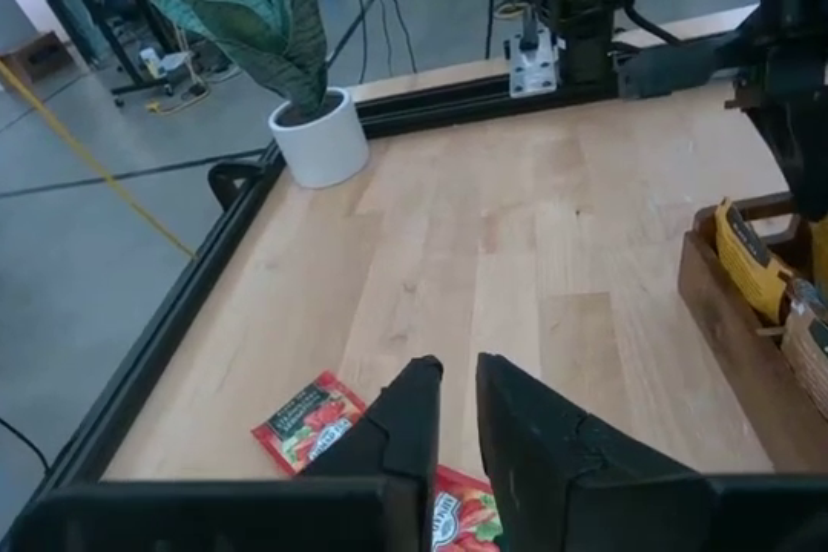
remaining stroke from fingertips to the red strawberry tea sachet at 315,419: 0.174 m.
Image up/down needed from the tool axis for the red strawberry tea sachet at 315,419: Down.
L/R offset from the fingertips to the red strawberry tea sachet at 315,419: 0.069 m left.
